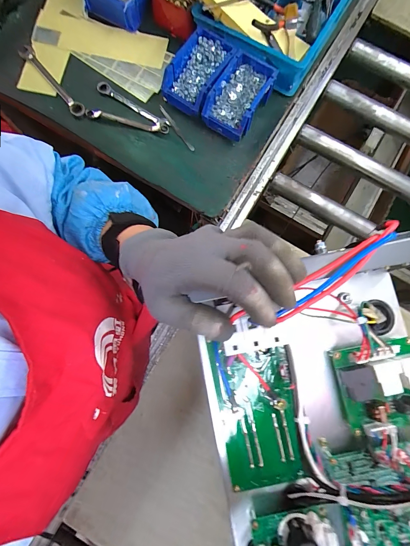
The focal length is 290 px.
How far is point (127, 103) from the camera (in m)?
0.65
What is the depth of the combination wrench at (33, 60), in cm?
65.7
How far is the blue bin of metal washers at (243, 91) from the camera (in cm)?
62.5
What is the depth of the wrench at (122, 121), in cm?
64.8
